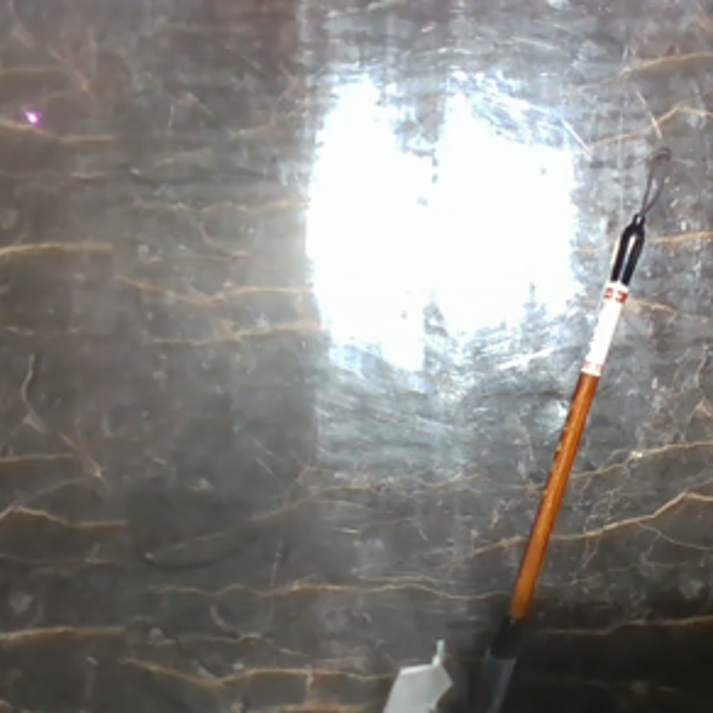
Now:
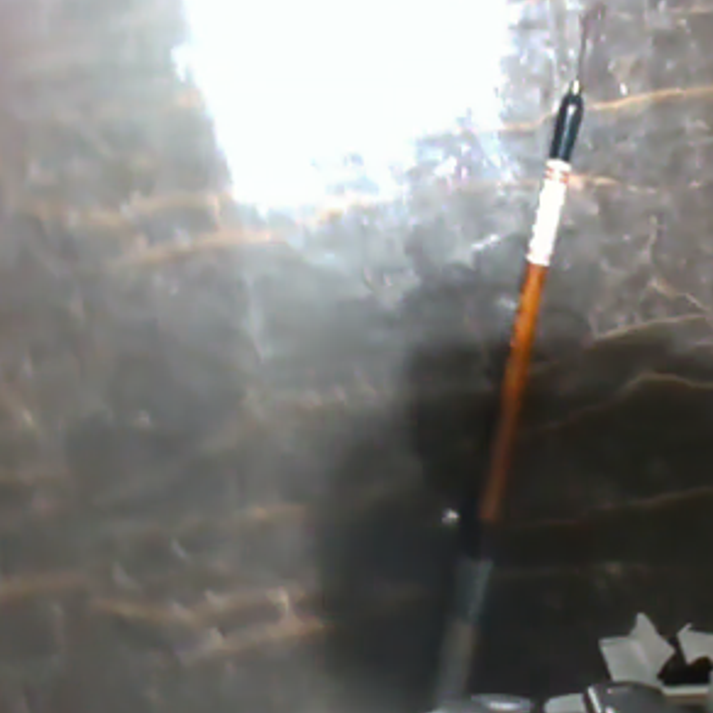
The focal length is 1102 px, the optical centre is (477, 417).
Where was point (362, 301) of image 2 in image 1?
[421, 395]
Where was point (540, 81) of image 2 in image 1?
[607, 213]
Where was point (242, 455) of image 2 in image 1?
[290, 530]
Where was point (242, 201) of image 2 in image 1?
[322, 292]
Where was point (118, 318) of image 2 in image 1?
[194, 388]
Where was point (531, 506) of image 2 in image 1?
[562, 613]
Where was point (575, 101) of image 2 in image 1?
[637, 231]
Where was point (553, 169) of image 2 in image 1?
[612, 290]
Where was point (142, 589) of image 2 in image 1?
[176, 652]
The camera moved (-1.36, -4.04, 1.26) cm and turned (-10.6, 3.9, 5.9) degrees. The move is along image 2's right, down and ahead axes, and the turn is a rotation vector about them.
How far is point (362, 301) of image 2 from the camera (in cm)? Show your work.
Match in image 1: (421, 395)
Lens distortion: small
With the camera's turn undone = (421, 395) rotated by (10.6, -3.9, -5.9) degrees = (331, 197)
Shift in y = 197 - 301 = -104 px
Pixels from centre = 197 - 417 = -220 px
Depth = (focal length × move down - pixels from centre × move ahead) / shift = (1102 × (-4.04) - (-220) × 1.26) / (-104) = (-4452.08 - (-277.2)) / (-104) = -4174.88 / (-104) = 40.1 cm
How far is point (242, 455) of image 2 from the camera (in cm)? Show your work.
Match in image 1: (290, 530)
Lens distortion: small
With the camera's turn undone = (290, 530) rotated by (10.6, -3.9, -5.9) degrees = (215, 349)
Shift in y = 349 - 455 = -106 px
Pixels from centre = 349 - 417 = -68 px
Depth = (focal length × move down - pixels from centre × move ahead) / shift = (1102 × (-4.04) - (-68) × 1.26) / (-106) = (-4452.08 - (-85.68)) / (-106) = -4366.4 / (-106) = 41.2 cm
